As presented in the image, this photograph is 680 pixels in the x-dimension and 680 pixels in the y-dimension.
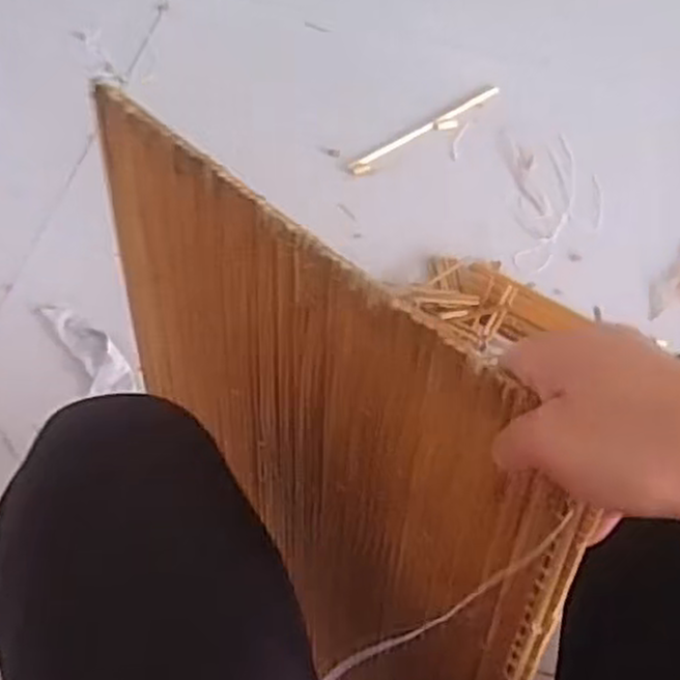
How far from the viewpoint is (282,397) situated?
18.96 inches

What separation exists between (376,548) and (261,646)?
3.35 inches

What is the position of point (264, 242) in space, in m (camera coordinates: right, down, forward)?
(-0.039, -0.050, 0.427)

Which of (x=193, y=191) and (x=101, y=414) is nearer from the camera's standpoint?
(x=101, y=414)

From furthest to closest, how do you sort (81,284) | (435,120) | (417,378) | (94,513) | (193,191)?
(435,120), (81,284), (193,191), (94,513), (417,378)

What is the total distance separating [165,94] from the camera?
3.462 feet

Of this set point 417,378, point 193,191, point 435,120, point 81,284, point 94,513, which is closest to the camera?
point 417,378

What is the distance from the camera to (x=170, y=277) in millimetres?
547

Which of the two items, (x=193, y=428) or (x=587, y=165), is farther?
(x=587, y=165)

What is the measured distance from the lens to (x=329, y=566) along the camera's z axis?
0.521 m

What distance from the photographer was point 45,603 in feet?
1.280

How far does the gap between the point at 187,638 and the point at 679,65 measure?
1081mm

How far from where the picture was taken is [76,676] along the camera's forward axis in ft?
1.254

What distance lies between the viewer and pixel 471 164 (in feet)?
3.392

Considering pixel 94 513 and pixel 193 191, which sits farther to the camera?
pixel 193 191

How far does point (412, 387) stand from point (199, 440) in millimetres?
123

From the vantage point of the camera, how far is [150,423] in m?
0.413

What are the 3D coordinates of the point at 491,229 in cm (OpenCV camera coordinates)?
(18.5, -13.4, 98.5)

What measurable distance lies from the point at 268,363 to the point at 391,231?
1.733 ft

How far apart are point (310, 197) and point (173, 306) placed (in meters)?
0.465

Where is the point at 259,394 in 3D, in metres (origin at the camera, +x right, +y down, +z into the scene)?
(-0.050, 0.034, 0.503)

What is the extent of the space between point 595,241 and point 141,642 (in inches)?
30.21

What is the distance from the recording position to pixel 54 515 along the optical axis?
399mm
